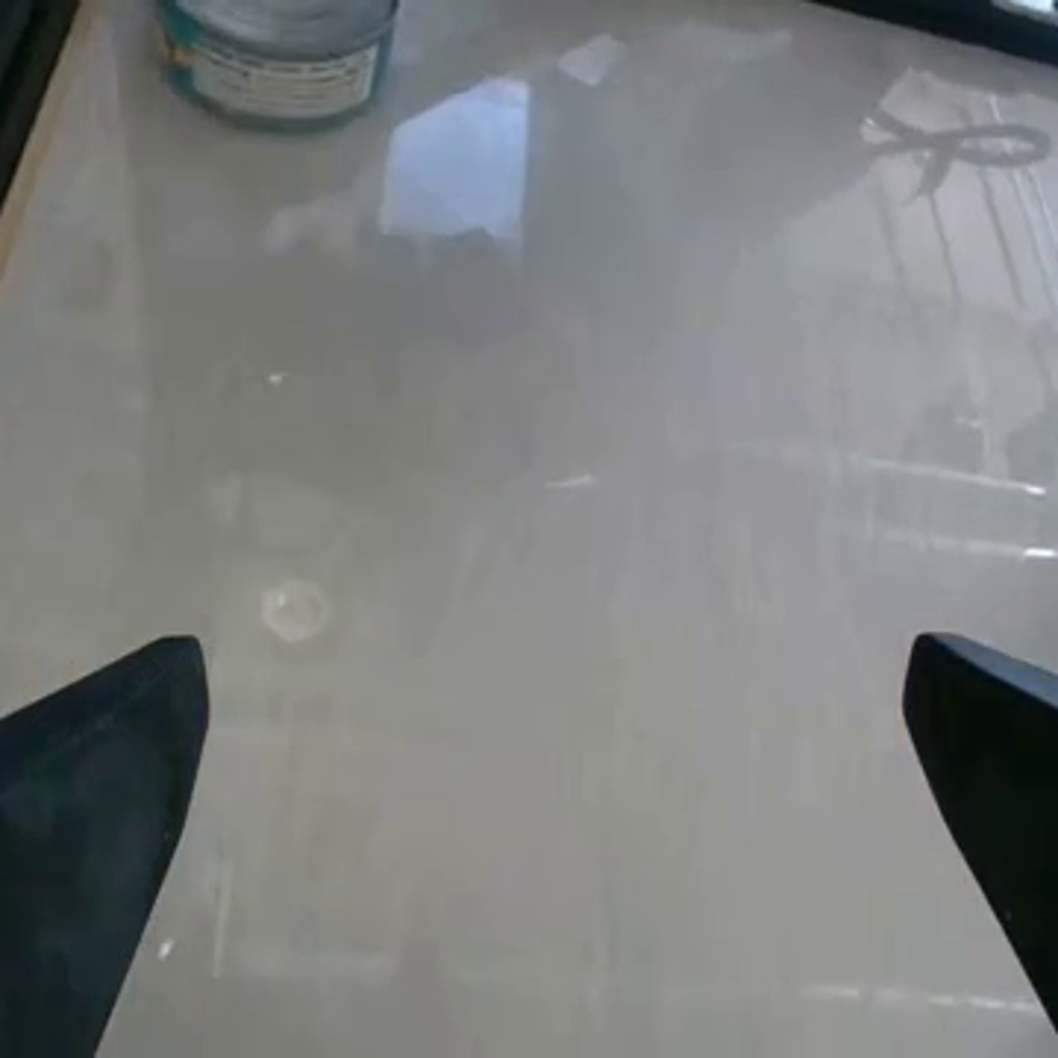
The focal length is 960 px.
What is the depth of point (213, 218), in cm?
30.7
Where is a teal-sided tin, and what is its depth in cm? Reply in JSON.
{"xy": [274, 60], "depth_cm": 31.4}
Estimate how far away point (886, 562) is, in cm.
30.7
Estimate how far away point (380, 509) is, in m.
0.27
